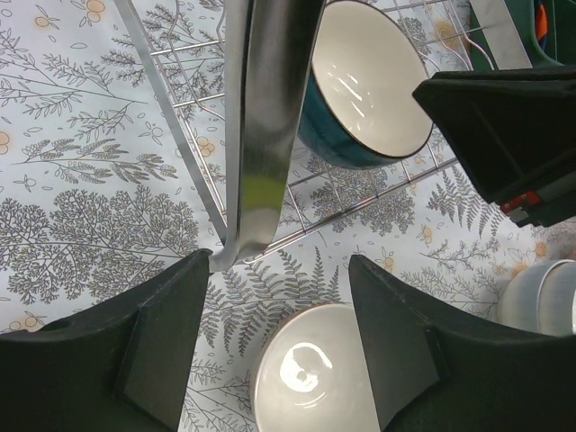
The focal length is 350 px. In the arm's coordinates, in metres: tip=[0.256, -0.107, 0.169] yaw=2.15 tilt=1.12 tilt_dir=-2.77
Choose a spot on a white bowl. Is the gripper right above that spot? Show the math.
White bowl: at (310, 382)
Spot straight below the gripper: (205, 275)
Offset right in the picture ≈ 0.090 m
Offset up in the picture ≈ -0.087 m
Picture right, in the arm's axes = (cos(yaw), sin(yaw)) = (cos(2.15), sin(2.15)) = (-0.547, 0.837)
Picture up, in the arm's axes = (-sin(yaw), cos(yaw)) = (-0.837, -0.547)
Move = offset right × picture right + offset up × picture up = 0.090 × (-0.547, 0.837) + (-0.087) × (-0.837, -0.547) = (0.024, 0.123) m
New position = tip + move = (0.256, -0.107) + (0.024, 0.123) = (0.280, 0.016) m
Length of the move = √(0.024² + 0.123²) = 0.125 m
Lined up (within 0.02 m)? 0.125 ≥ 0.02, so no
